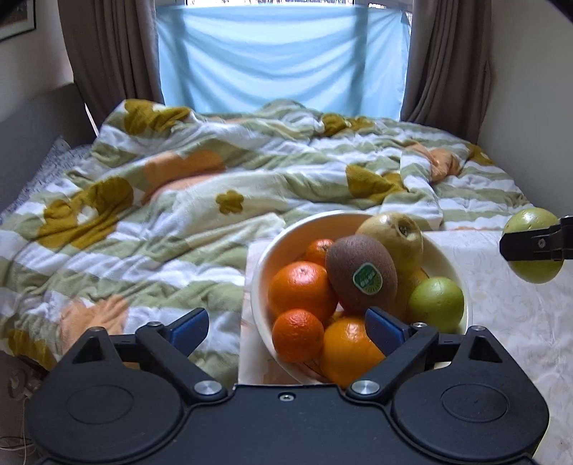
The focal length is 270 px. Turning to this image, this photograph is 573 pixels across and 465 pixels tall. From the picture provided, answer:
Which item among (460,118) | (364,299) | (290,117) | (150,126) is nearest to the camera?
(364,299)

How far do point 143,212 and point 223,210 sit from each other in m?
0.254

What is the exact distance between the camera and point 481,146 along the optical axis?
1073 millimetres

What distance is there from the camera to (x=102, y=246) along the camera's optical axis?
556 millimetres

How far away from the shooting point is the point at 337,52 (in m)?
1.063

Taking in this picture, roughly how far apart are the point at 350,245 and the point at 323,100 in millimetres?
1339

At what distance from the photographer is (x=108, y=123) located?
2.307 feet

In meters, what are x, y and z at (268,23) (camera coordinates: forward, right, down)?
(0.943, -0.088, -1.105)

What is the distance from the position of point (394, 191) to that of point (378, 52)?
1008mm

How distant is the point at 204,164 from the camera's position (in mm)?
699

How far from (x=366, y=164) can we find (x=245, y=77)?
851mm

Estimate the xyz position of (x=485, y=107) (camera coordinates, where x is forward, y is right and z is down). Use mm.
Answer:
(946, 1034, -746)

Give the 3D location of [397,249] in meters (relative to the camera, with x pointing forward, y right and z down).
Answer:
(0.211, 0.093, -0.001)

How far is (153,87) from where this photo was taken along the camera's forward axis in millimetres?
989

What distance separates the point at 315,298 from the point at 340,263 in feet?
0.105

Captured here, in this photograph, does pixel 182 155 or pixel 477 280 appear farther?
pixel 182 155

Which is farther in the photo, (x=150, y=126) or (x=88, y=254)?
(x=150, y=126)

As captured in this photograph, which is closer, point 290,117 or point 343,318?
point 343,318

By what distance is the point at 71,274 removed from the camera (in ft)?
1.559

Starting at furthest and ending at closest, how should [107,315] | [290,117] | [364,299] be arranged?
[290,117], [107,315], [364,299]

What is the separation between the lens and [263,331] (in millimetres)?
188

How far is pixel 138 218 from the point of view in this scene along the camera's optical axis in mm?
638

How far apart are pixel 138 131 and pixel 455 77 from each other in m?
1.474
